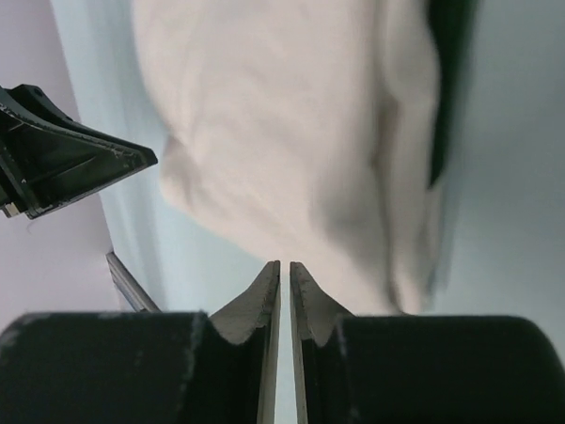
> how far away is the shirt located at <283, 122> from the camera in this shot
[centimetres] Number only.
20.0
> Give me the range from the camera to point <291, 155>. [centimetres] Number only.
20.2
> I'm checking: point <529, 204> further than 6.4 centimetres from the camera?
Yes.
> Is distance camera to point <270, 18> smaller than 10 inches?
Yes.
